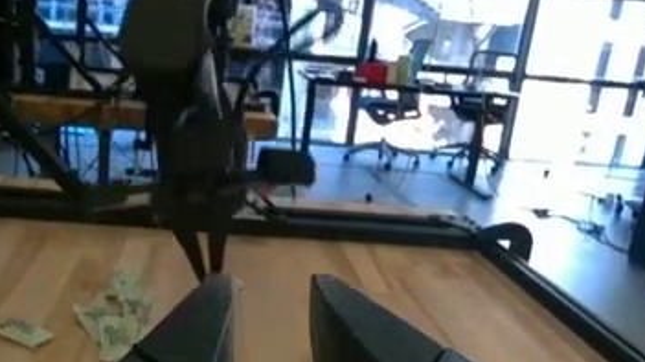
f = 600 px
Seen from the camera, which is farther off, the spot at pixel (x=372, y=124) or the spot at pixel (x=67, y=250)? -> Of the spot at pixel (x=372, y=124) and the spot at pixel (x=67, y=250), the one farther from the camera is the spot at pixel (x=372, y=124).
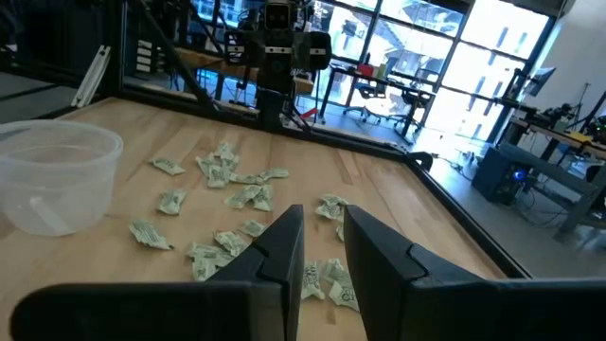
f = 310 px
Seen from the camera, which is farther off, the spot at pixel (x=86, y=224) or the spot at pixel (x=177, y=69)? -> Of the spot at pixel (x=86, y=224) and the spot at pixel (x=177, y=69), the one farther from the camera is the spot at pixel (x=177, y=69).
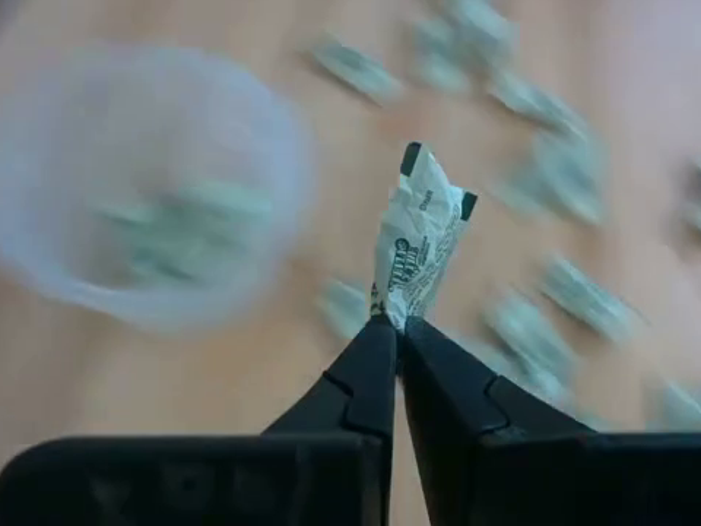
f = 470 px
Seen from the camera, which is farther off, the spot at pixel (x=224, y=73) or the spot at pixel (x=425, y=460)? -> Of the spot at pixel (x=224, y=73) and the spot at pixel (x=425, y=460), the one farther from the camera is the spot at pixel (x=224, y=73).
